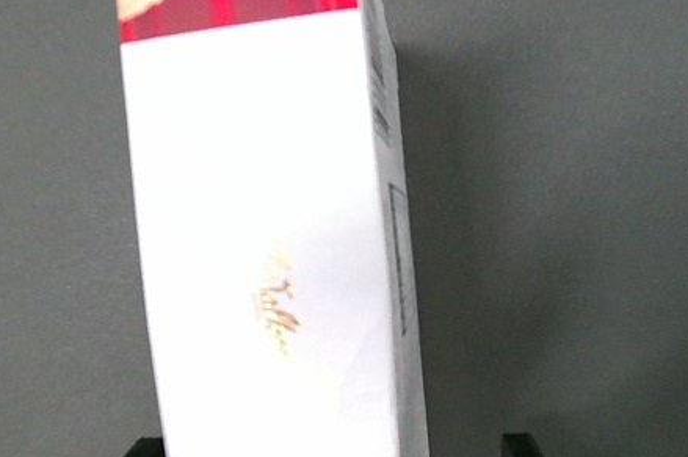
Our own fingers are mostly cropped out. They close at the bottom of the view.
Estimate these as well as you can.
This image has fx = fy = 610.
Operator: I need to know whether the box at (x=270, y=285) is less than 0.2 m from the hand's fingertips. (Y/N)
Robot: Y.
